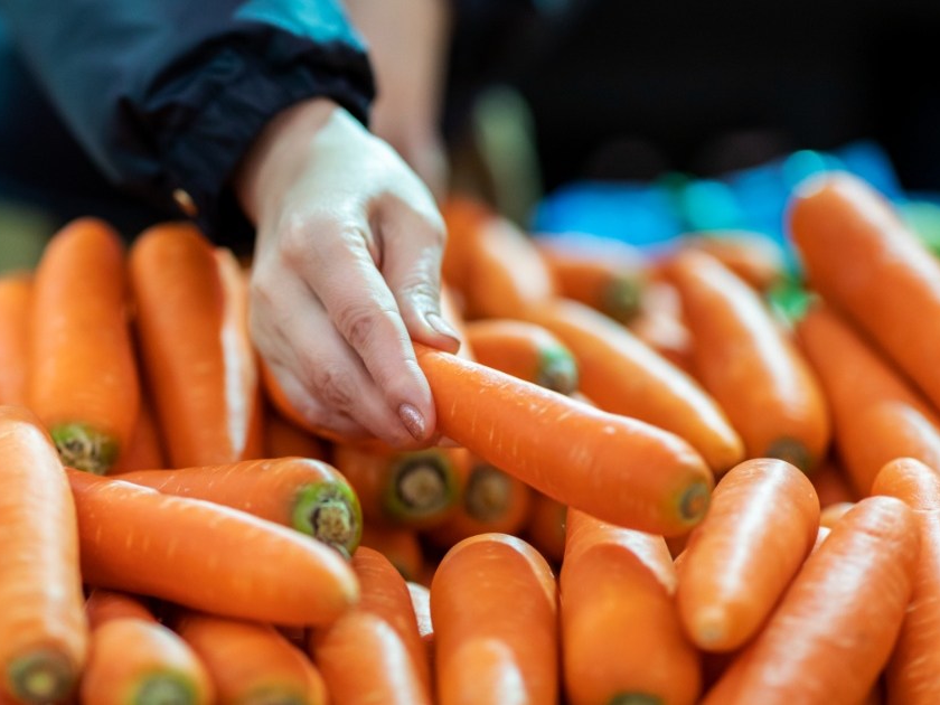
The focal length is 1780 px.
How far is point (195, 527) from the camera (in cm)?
72.7
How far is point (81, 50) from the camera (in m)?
0.983
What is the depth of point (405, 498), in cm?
85.3
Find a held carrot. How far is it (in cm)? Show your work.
Position in the image: (570, 445)
Endpoints: (417, 357), (704, 508)
Span in the image = sqrt((704 - 417)^2 + (508 - 357)^2) = 324 px
Real span ≈ 13.5 cm
Distance from the camera = focal length * real span / span in the image = 1780 * 13.5 / 324 = 74.2 cm
